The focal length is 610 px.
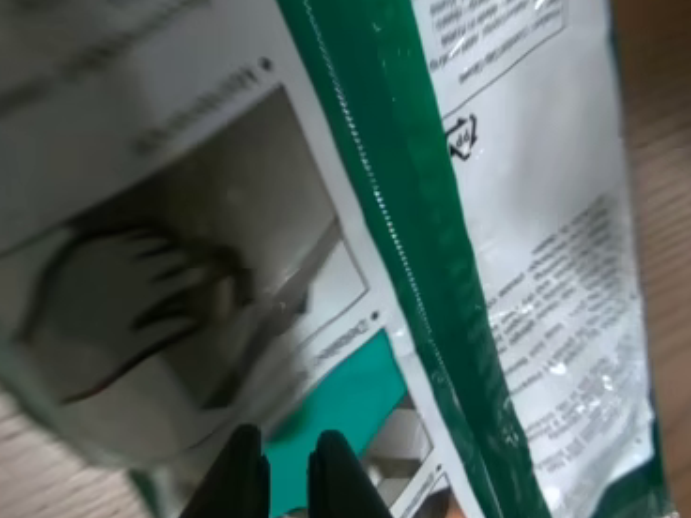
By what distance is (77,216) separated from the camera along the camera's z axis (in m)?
0.071

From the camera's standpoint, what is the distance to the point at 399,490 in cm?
12.7

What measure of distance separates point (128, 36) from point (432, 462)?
10.4 cm

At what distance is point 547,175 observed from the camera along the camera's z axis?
4.99 inches

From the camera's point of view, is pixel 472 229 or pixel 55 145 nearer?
pixel 55 145

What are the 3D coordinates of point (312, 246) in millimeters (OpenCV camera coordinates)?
(-5, -2, 92)

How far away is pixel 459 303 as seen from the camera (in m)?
0.122

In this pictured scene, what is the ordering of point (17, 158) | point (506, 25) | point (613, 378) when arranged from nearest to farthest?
point (17, 158)
point (506, 25)
point (613, 378)

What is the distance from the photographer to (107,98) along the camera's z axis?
0.068 m

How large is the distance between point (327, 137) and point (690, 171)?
132mm

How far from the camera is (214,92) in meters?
0.075

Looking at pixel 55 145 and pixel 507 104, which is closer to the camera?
pixel 55 145

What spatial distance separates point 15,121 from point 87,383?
3.6cm

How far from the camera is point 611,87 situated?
5.07 inches

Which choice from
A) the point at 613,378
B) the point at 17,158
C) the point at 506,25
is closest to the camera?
the point at 17,158

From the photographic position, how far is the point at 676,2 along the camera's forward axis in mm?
147

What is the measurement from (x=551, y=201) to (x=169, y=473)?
0.299ft

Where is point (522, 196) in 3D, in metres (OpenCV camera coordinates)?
(0.035, -0.013, 0.124)

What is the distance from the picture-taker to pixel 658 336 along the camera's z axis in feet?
0.667

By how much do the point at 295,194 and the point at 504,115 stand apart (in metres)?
0.047

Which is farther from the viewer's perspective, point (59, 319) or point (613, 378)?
point (613, 378)

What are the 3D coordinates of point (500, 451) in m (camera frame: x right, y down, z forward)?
(0.036, 0.045, 0.149)

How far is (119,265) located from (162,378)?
0.060ft
